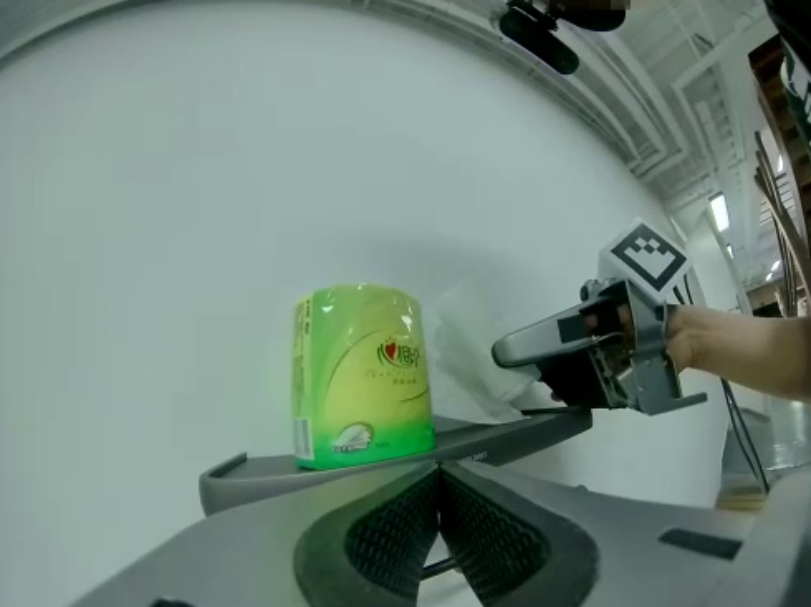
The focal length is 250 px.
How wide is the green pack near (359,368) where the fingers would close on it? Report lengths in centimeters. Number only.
8.1

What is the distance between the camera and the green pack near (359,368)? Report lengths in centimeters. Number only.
12.9

